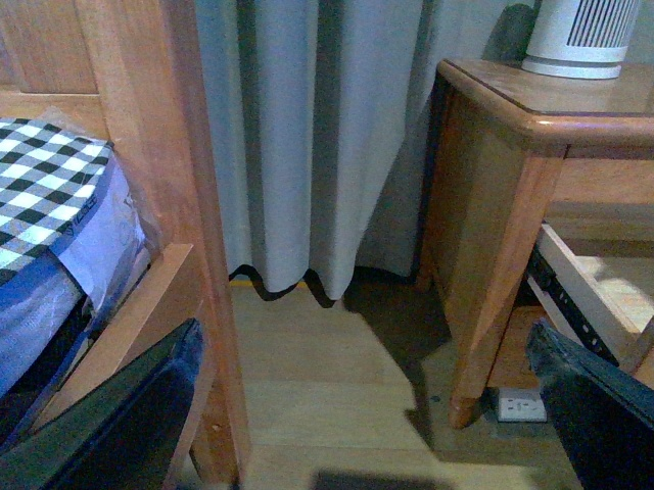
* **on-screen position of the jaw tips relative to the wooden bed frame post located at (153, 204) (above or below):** below
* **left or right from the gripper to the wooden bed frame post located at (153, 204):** left
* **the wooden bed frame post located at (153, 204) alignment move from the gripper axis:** 151 mm left, 65 mm down
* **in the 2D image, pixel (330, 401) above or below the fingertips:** below
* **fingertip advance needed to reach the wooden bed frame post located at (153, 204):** 233 mm
